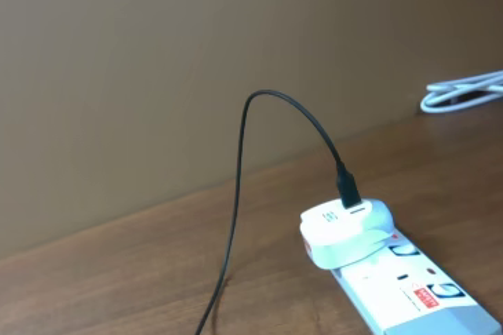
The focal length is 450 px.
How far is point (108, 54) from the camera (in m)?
0.56
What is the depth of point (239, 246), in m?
0.48
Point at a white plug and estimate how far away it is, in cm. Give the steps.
Location: (345, 232)
Edge pixels: (305, 244), (390, 216)
Span in the image = sqrt((390 - 305)^2 + (244 - 216)^2) = 89 px
Physical span ≈ 6.8 cm
Depth = focal length * physical span / span in the image = 450 * 6.8 / 89 = 34.4 cm
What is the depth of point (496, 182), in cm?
41.5
